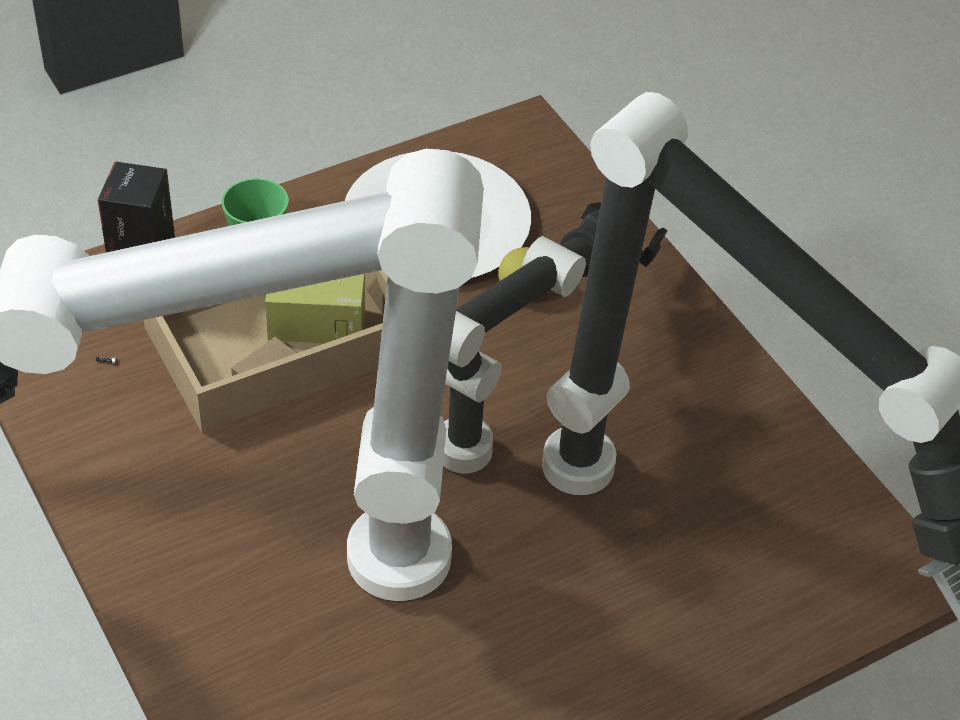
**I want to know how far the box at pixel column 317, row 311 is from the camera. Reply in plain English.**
2.31 m from the camera.

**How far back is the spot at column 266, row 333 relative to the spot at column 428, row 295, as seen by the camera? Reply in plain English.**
0.62 m farther.

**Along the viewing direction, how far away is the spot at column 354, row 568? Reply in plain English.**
Estimated at 2.09 m.

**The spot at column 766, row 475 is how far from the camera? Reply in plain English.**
Estimated at 2.25 m.

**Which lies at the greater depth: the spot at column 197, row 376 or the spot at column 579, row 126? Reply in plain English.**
I'd go with the spot at column 579, row 126.

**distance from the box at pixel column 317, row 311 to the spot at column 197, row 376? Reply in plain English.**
The distance is about 0.18 m.

